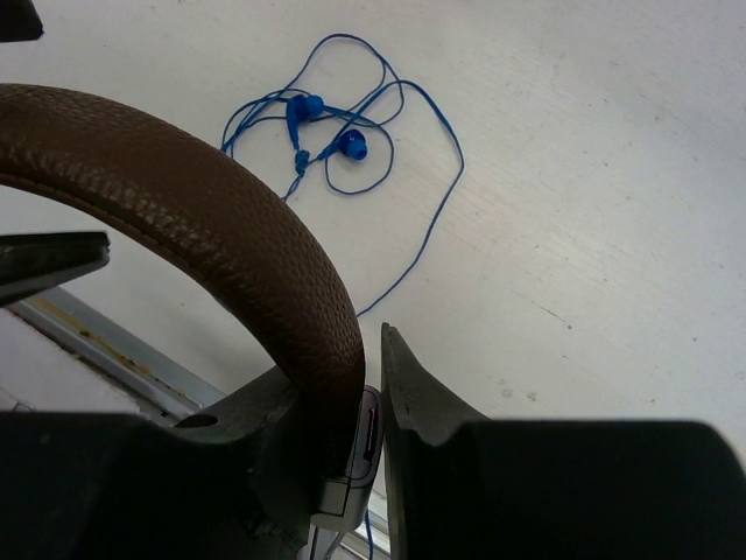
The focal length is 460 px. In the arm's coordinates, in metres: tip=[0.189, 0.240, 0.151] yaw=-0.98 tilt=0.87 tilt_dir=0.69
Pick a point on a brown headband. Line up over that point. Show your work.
Brown headband: pixel (223, 233)
Where the gripper would land: (388, 308)
Offset right in the image ≈ -0.013 m
Offset up in the image ≈ 0.027 m
Image right, in the arm's axes = (cos(yaw), sin(yaw)) = (cos(-0.98), sin(-0.98)) = (0.557, -0.830)
Image up, in the arm's axes = (-sin(yaw), cos(yaw)) = (0.830, 0.557)
Move = offset right × image right + offset up × image up = -0.013 × (0.557, -0.830) + 0.027 × (0.830, 0.557) = (0.015, 0.026) m
Target = tip + move = (0.189, 0.240) + (0.015, 0.026) = (0.204, 0.266) m
Distance to move = √(0.015² + 0.026²) = 0.030 m
Lined up to begin with (within 0.02 m)? 0.030 ≥ 0.02, so no
